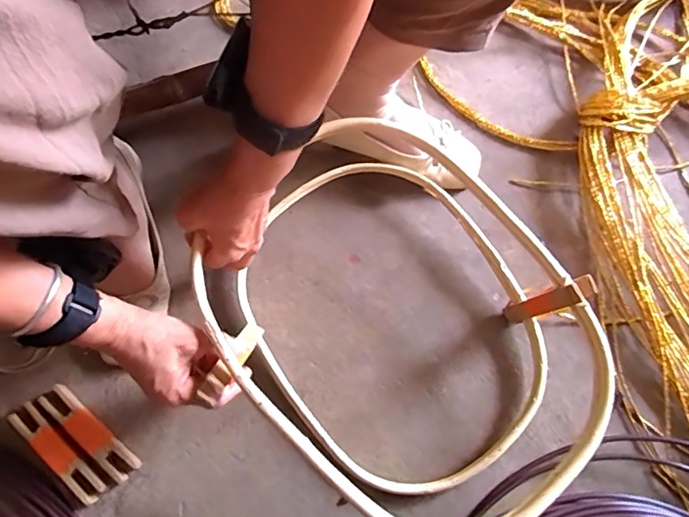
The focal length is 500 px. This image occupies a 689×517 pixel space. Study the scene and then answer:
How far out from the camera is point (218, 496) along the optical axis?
50.6 centimetres

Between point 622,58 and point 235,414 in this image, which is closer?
point 235,414

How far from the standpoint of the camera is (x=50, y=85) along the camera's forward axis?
190 millimetres

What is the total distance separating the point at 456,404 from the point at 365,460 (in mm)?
114

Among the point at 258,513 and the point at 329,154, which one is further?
the point at 329,154

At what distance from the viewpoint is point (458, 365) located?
552 mm

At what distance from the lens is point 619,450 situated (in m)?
0.53

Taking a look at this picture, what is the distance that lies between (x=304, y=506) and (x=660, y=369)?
407 mm

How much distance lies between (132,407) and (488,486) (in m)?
0.38

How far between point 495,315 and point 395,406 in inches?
6.03

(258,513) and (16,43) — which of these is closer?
(16,43)

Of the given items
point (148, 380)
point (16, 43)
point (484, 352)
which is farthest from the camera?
point (484, 352)

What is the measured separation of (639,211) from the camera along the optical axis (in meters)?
0.58

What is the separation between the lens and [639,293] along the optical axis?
0.56m

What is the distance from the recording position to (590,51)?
2.200 feet

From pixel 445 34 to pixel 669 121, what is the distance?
1.327 feet

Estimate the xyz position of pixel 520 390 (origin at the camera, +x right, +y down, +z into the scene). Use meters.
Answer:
(0.191, 0.144, 0.547)

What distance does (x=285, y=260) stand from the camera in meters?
0.58

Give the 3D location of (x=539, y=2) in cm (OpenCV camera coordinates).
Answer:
(27.8, -36.5, 71.5)

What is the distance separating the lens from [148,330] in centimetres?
40.6

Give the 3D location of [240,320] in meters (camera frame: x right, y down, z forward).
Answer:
(-0.115, 0.068, 0.556)

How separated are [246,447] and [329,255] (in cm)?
22.5

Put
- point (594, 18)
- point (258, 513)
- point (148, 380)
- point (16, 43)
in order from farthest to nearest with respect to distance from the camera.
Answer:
point (594, 18) > point (258, 513) > point (148, 380) > point (16, 43)
